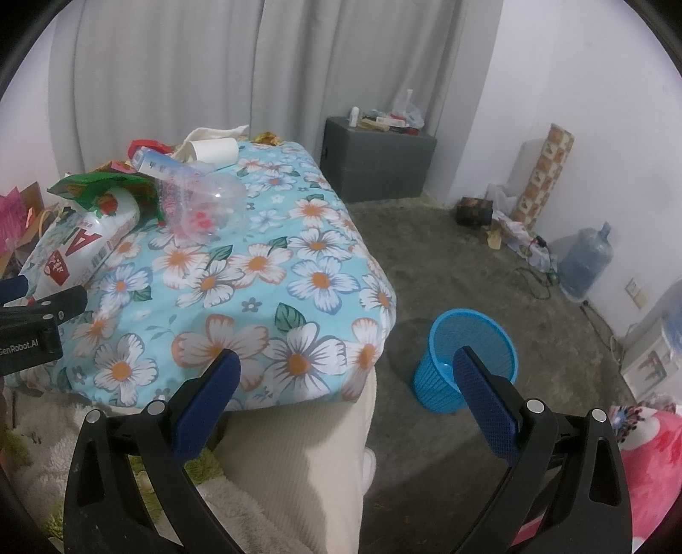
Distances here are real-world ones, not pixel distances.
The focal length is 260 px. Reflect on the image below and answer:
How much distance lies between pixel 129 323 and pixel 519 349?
107.3 centimetres

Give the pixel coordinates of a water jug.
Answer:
[587,264]

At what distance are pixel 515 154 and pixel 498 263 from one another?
93.3 centimetres

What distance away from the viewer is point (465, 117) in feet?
3.856

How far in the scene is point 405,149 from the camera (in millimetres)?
1238

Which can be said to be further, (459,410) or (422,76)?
(422,76)

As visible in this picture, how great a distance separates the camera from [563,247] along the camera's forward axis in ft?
3.967

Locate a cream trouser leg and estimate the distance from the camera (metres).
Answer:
(294, 459), 0.161 metres

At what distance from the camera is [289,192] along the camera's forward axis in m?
0.338

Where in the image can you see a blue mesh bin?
[436,384]

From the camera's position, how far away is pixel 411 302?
906 mm

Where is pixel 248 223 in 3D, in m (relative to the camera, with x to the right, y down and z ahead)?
(-0.102, -0.059, 0.275)

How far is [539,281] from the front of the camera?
1.120 meters

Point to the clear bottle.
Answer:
(204, 209)

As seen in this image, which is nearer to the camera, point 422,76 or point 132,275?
point 132,275

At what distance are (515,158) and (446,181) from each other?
65.9 cm

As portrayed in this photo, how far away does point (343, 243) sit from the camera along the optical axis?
26.9 cm

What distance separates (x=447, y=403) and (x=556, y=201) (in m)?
1.483

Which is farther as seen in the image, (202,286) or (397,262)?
(397,262)

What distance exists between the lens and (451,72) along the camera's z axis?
1.135 meters

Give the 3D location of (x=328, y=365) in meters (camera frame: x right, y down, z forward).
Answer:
(-0.009, 0.060, 0.172)

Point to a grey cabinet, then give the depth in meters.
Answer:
[379,157], 1.220 meters
